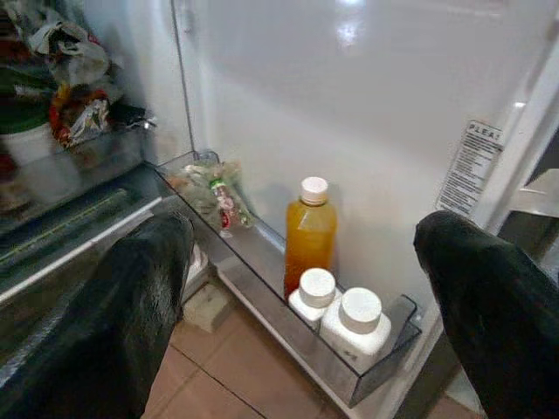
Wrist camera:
Relative to the camera, the surface at (114, 63) is deeper than the door shelf located at (262, 253) by 14.7 centimetres.
The actual distance between the surface at (370, 154) and the door shelf located at (262, 253) is close to 24.7 centimetres.
Of the pair the surface at (470, 21) and the surface at (300, 151), the one farther out is the surface at (300, 151).
